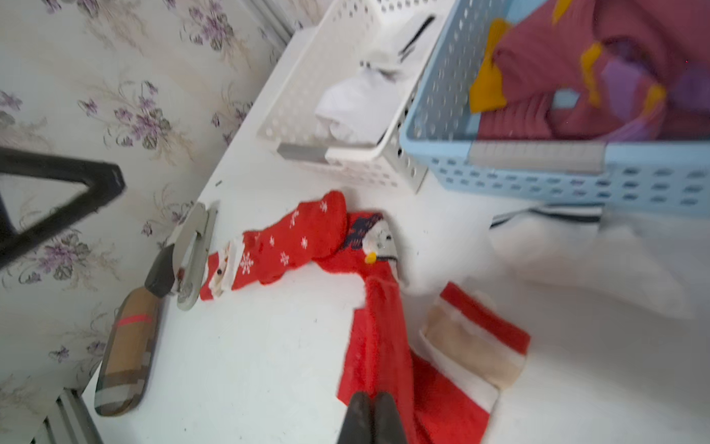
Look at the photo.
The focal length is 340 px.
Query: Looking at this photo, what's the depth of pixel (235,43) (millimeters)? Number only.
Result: 694
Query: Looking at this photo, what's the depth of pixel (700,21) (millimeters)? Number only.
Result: 217
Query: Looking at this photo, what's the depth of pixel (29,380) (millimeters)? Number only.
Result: 548
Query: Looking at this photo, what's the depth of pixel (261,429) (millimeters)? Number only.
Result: 334
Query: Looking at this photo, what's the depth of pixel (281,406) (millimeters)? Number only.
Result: 332
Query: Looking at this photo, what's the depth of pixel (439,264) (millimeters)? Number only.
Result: 305
